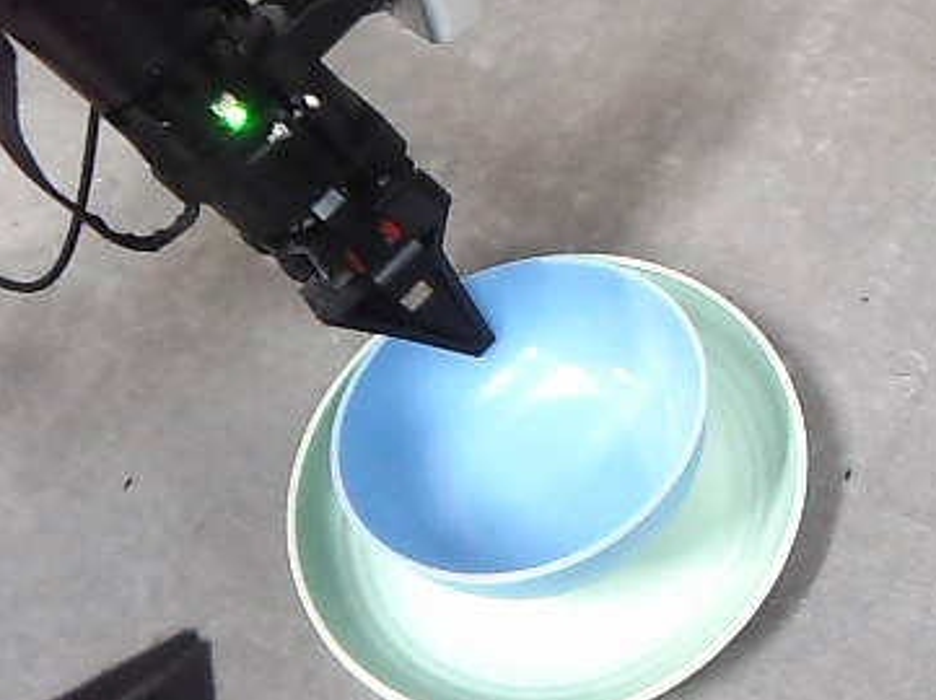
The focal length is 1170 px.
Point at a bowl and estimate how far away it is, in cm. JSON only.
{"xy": [512, 467], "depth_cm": 46.3}
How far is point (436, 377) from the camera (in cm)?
46.3
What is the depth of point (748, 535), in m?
0.438
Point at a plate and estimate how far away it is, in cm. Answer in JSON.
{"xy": [582, 654], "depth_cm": 42.2}
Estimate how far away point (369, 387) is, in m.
0.438
